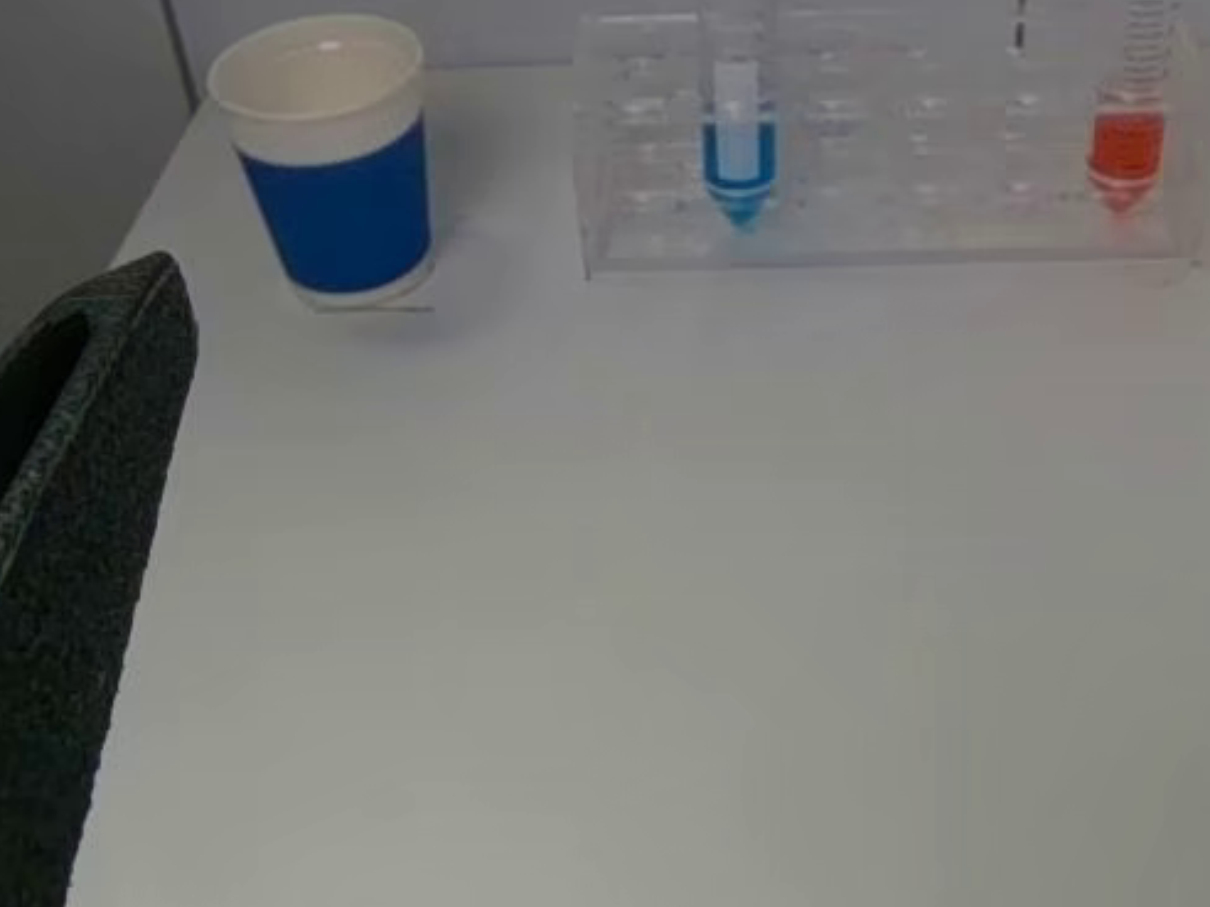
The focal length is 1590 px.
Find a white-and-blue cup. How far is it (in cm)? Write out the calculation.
Pixel: (320, 77)
Edge pixels: (312, 18), (325, 306)
Size in the image = sqrt((325 - 312)**2 + (306 - 18)**2) = 288 px
Physical size ~ 11.0 cm
Distance = focal length * physical size / size in the image = 1590 * 11.0 / 288 = 60.7 cm
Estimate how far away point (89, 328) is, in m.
0.106
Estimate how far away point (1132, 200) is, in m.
0.615
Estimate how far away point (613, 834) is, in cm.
42.2
